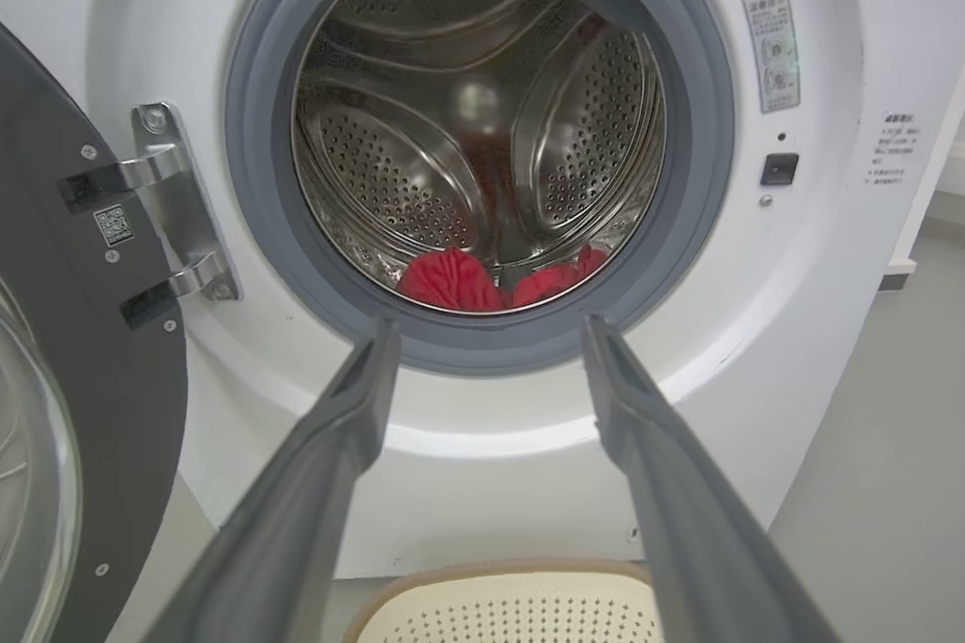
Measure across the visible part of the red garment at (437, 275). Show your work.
Real span ≈ 10.9 cm
Endpoints: (405, 269), (495, 286)
Apparent span = √((495 − 405)² + (286 − 269)²) = 92 px
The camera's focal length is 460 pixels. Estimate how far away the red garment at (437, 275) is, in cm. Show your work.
Distance from the camera = focal length × real span ÷ apparent span = 460 × 10.9 ÷ 92 = 54.5 cm
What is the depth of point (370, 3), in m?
0.571
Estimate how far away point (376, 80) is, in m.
0.629
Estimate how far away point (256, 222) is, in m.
0.327
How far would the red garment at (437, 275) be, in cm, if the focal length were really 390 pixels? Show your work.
Distance from the camera = focal length × real span ÷ apparent span = 390 × 10.9 ÷ 92 = 46.2 cm
